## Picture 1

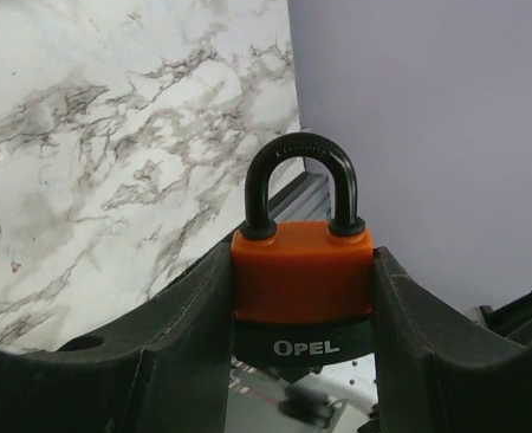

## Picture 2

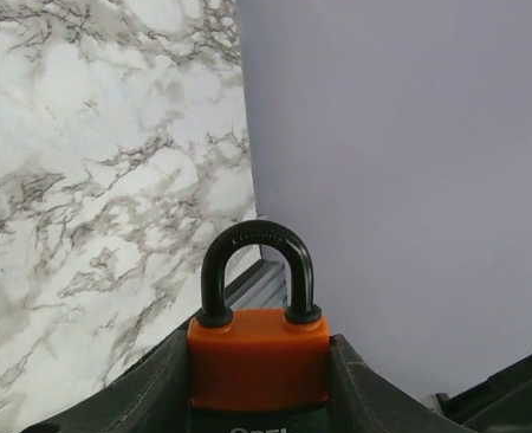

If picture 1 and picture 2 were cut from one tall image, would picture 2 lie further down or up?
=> up
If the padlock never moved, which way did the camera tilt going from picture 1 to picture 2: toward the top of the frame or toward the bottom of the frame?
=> toward the top of the frame
